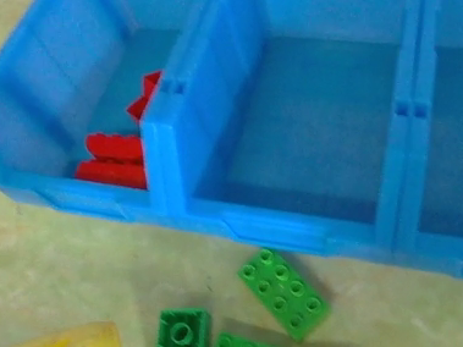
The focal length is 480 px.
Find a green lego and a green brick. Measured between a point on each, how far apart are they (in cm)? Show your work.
Green lego: pixel (270, 276), depth ≈ 33.2 cm
Green brick: pixel (182, 334), depth ≈ 32.5 cm
Gap across the image ≈ 7.1 cm
Depth gap = 33.2 - 32.5 = 0.7 cm
Straight-line distance = √(gap across the image² + depth gap²) = √(7.1² + 0.7²) = 7.1 cm
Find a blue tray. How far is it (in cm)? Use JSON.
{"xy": [446, 104], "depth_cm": 40.7}
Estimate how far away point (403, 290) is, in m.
0.34
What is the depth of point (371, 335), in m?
0.32
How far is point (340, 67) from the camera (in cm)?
44.2
